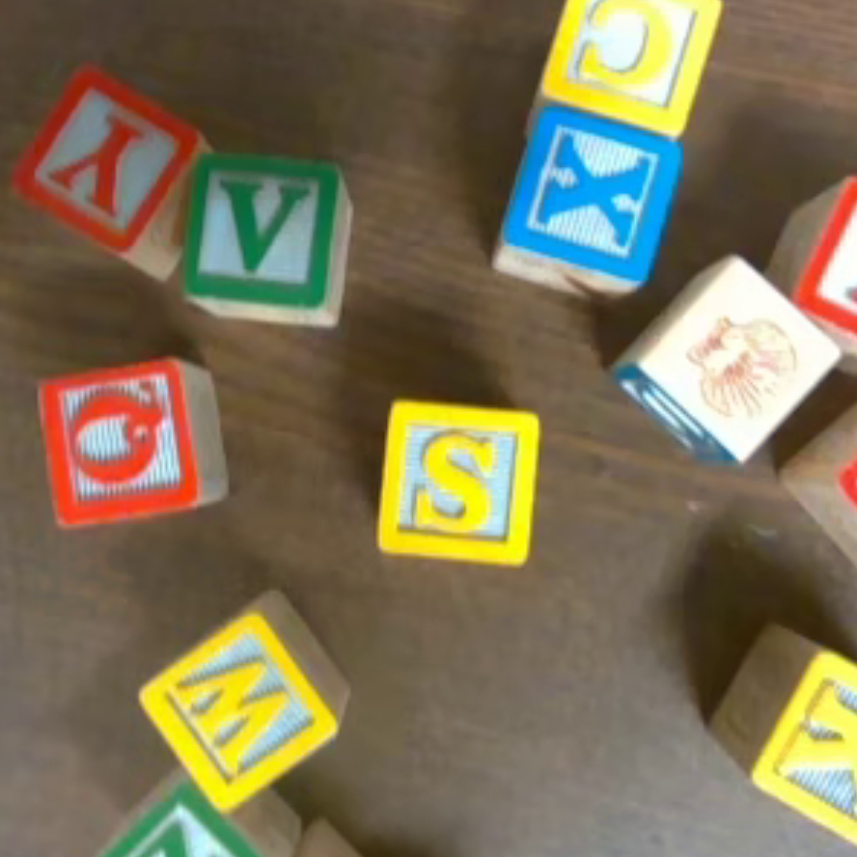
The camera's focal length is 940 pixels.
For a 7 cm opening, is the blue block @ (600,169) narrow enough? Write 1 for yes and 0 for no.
1

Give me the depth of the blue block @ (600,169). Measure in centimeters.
Roughly 19.1 cm

